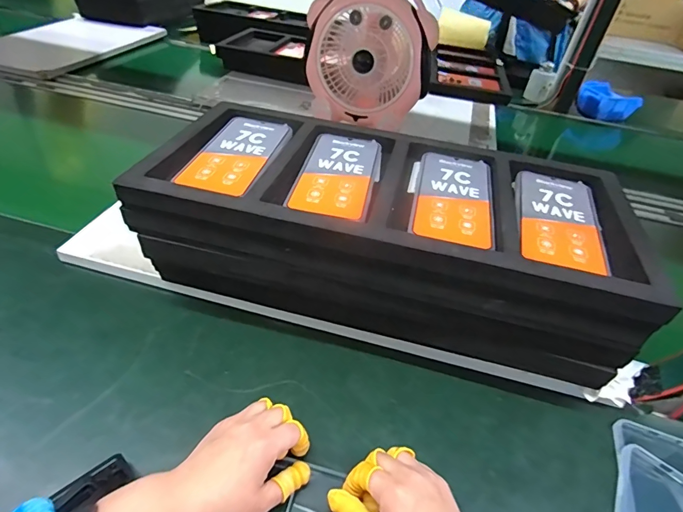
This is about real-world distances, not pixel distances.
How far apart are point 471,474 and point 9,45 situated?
149.9 cm

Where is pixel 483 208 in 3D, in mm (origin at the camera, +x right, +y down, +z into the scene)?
(141, -48, 402)

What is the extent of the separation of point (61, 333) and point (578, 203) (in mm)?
585

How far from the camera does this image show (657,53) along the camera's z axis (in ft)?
5.498

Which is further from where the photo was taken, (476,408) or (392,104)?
(392,104)

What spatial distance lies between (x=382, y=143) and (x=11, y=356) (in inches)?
18.54

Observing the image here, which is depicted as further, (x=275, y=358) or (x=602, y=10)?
(x=602, y=10)

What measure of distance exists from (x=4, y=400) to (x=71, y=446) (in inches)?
3.55

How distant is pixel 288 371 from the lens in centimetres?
43.9

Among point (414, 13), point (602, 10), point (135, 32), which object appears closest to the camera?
point (414, 13)

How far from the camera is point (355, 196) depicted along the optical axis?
400 millimetres

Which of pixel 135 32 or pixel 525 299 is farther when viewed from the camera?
pixel 135 32

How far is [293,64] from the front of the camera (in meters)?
1.086

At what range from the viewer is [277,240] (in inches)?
14.35

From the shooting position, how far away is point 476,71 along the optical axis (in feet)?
3.894

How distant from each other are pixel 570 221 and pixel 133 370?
472 mm

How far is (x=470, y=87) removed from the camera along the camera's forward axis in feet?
3.562

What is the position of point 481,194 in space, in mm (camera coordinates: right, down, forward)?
(145, -64, 419)

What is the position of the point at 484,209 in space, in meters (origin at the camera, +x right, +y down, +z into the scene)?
(0.142, -0.046, 0.399)

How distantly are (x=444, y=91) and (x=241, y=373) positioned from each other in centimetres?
96.8

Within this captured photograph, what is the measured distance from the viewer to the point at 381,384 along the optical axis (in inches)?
17.18

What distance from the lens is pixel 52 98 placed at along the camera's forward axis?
1.273 metres

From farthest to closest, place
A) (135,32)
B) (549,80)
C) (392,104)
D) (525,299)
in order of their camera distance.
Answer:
1. (135,32)
2. (549,80)
3. (392,104)
4. (525,299)
